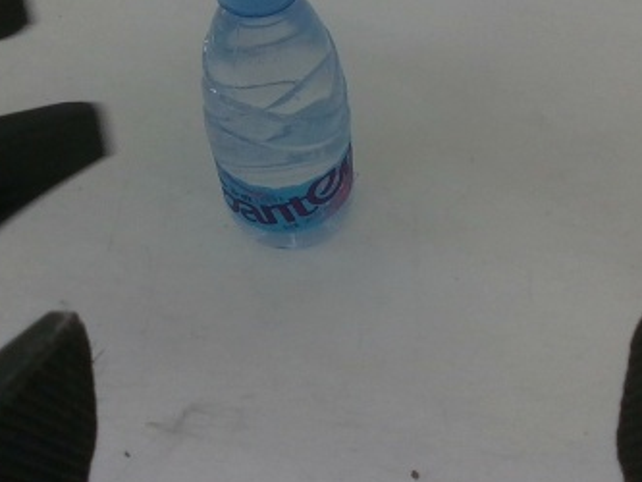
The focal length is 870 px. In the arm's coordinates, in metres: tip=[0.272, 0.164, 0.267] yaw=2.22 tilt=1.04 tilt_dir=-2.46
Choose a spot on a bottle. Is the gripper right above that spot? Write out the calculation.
Bottle: pixel (274, 78)
Spot straight below the gripper: below the picture
Gap right in the picture ≈ -0.028 m
Gap up in the picture ≈ 0.182 m
Picture right, in the arm's axes = (cos(yaw), sin(yaw)) = (cos(2.22), sin(2.22)) = (-0.605, 0.797)
Picture up, in the arm's axes = (-sin(yaw), cos(yaw)) = (-0.797, -0.605)
Move = gap right * picture right + gap up * picture up = -0.028 * (-0.605, 0.797) + 0.182 * (-0.797, -0.605) = (-0.128, -0.132) m
Target = tip + move = (0.272, 0.164) + (-0.128, -0.132) = (0.144, 0.032) m
Distance to move = sqrt((-0.128)^2 + (-0.132)^2) = 0.184 m
Lined up (within 0.02 m)? 0.184 >= 0.02, so no
